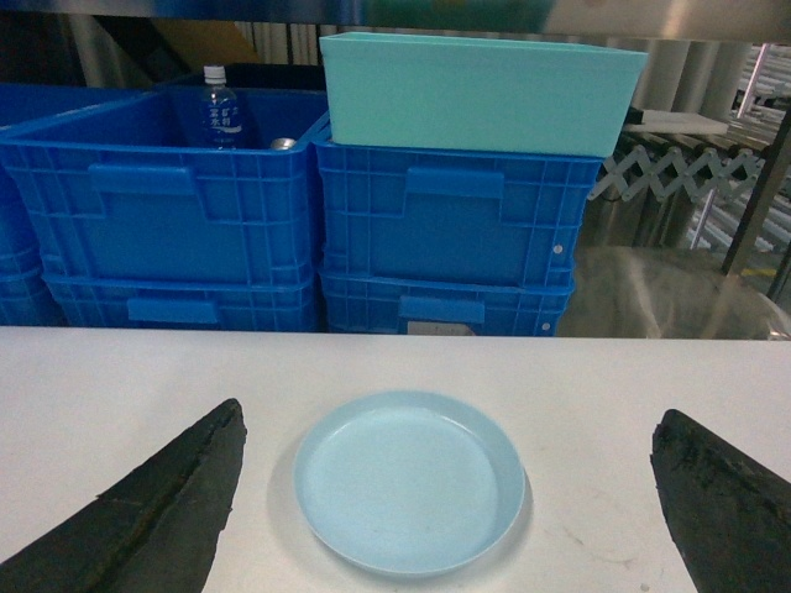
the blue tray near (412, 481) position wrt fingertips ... left by 0.3 centimeters / down by 25.7 centimeters / forward by 20.5 centimeters
